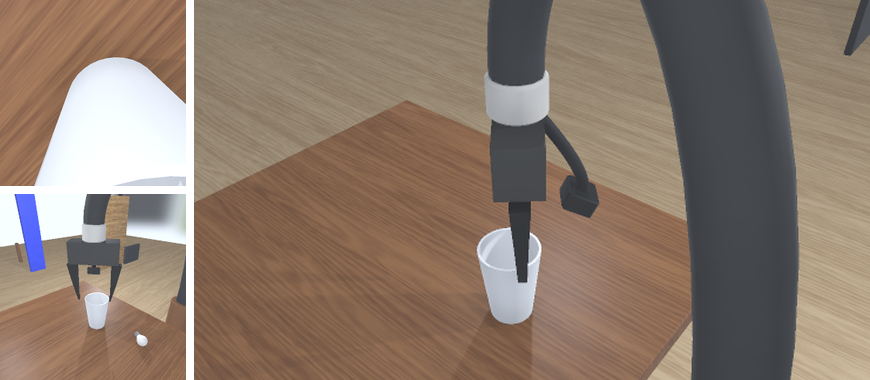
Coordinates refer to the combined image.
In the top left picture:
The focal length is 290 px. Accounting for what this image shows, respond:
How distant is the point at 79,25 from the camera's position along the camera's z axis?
14.8cm

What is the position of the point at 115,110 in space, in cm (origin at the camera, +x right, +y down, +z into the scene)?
(0.7, 0.5, 8.9)

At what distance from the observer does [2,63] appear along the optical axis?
15.5 cm

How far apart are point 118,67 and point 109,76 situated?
0.012 m

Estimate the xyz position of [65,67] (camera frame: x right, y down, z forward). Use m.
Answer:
(-0.015, -0.013, 0.157)

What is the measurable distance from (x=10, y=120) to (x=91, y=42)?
6.5 centimetres

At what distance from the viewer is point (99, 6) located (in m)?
0.145

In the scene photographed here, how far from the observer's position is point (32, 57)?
15.4 centimetres

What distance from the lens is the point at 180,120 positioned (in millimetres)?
82

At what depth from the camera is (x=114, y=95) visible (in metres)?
0.101

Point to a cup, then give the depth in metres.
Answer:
(135, 135), 0.072 metres

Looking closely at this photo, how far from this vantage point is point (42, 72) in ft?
0.518

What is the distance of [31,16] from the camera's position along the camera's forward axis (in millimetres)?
145
